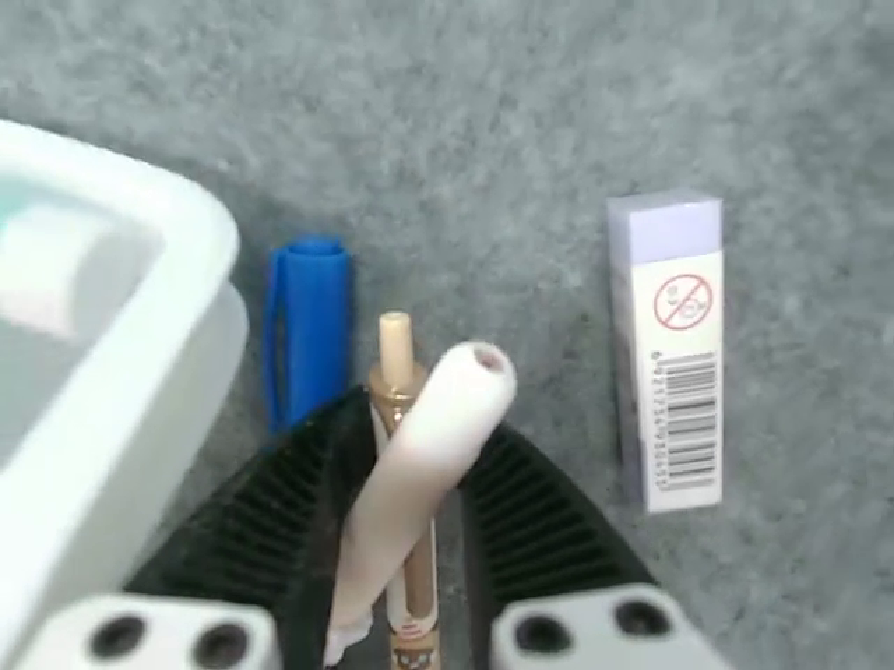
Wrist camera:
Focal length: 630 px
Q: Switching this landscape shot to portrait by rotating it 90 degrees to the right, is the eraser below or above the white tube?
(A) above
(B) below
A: (B)
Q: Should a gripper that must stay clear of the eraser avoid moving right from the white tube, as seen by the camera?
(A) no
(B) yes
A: (B)
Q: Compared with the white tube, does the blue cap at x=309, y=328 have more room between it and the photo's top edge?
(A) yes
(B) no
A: (B)
